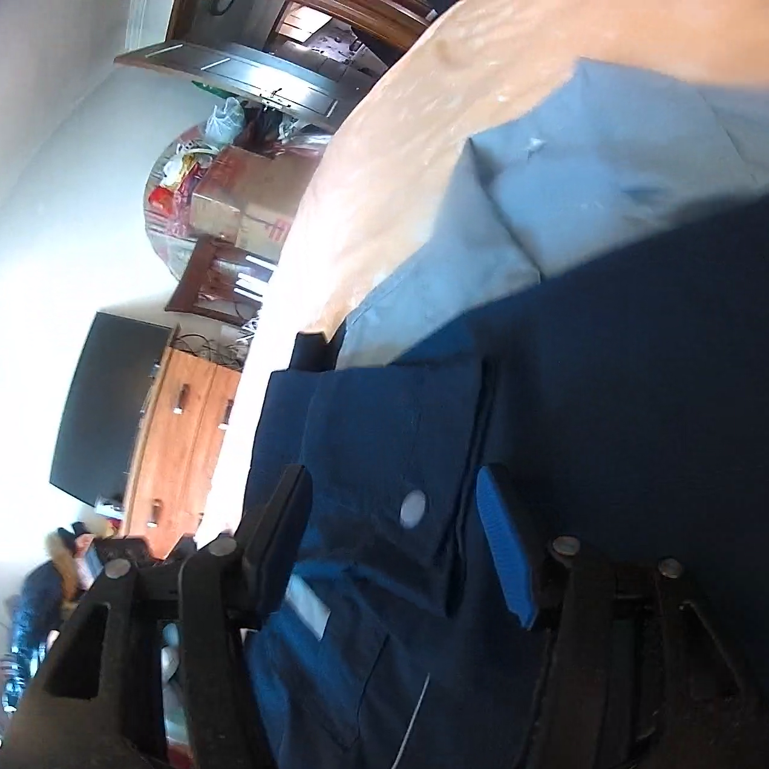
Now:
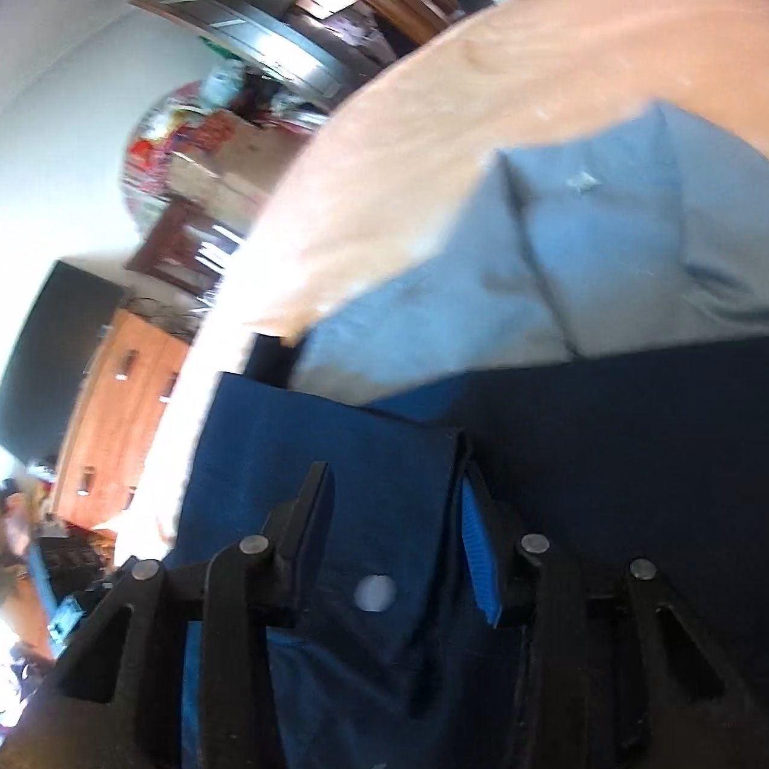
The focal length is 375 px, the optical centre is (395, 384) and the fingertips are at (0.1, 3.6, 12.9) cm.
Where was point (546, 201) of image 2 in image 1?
[508, 170]
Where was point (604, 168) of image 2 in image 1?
[549, 129]
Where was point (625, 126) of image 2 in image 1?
[561, 89]
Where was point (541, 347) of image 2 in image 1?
[519, 280]
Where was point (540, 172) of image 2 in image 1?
[501, 147]
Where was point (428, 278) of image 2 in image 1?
[427, 254]
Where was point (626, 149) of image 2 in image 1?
[564, 108]
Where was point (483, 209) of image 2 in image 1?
[461, 189]
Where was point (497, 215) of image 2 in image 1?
[472, 191]
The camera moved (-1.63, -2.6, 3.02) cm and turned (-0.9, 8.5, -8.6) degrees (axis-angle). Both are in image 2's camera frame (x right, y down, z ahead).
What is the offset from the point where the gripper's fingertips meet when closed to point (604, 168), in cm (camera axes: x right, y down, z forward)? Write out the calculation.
Same point in image 1: (549, 129)
Lens distortion: large, but it has little effect on this depth
Without the rotation = (549, 129) rotated by (0.9, -8.5, 8.6) degrees = (523, 155)
Shift in x = 523 - 604 = -81 px
Pixels from centre = 523 - 395 = 128 px
Depth = (focal length * move right - pixels from centre * move ahead) / shift = (375 * (-1.63) - 128 * 3.02) / (-81) = (-611.25 - 386.56) / (-81) = -997.81 / (-81) = 12.3 cm
Right of the camera ~ 9.1 cm
Down from the camera ~ -9.4 cm
From the fingertips = (right, down, depth) - fingertips = (9.1, -9.4, 12.3) - (0.1, 3.6, 12.9) = (9.0, -13.0, -0.6) cm
Between the fingers? no
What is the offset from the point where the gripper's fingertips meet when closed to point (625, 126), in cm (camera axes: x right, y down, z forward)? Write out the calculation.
Same point in image 1: (561, 89)
Lens distortion: large, but it has little effect on this depth
Without the rotation = (561, 89) rotated by (0.9, -8.5, 8.6) degrees = (539, 120)
Shift in x = 539 - 625 = -86 px
Pixels from centre = 539 - 395 = 144 px
Depth = (focal length * move right - pixels from centre * move ahead) / shift = (375 * (-1.63) - 144 * 3.02) / (-86) = (-611.25 - 434.88) / (-86) = -1046.13 / (-86) = 12.2 cm
Right of the camera ~ 11.2 cm
Down from the camera ~ -12.5 cm
From the fingertips = (right, down, depth) - fingertips = (11.2, -12.5, 12.2) - (0.1, 3.6, 12.9) = (11.1, -16.1, -0.7) cm
Between the fingers? no
